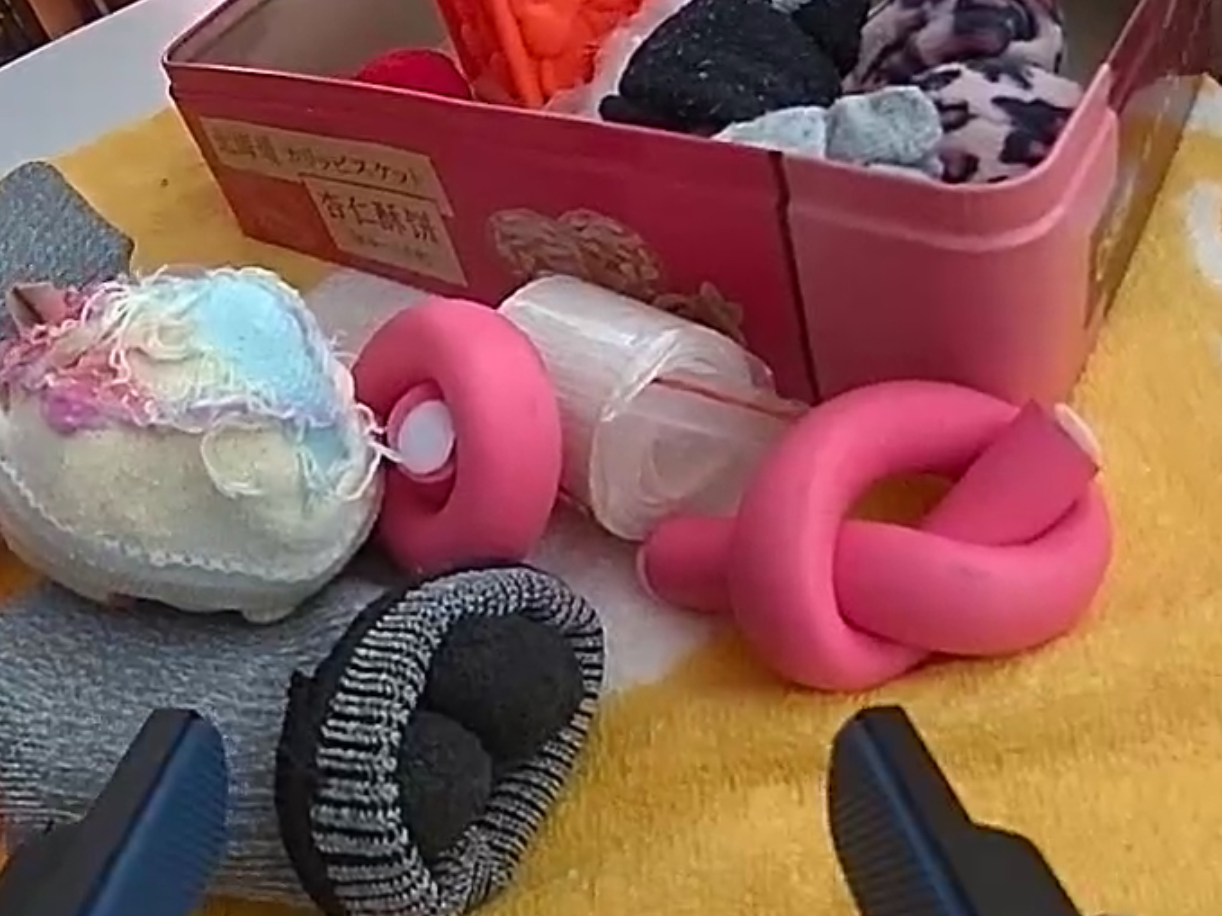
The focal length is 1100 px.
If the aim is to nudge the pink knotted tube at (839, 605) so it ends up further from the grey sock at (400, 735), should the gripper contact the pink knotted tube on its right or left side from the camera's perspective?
Left.
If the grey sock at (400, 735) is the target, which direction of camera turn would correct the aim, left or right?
Left.
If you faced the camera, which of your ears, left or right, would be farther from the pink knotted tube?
Right.
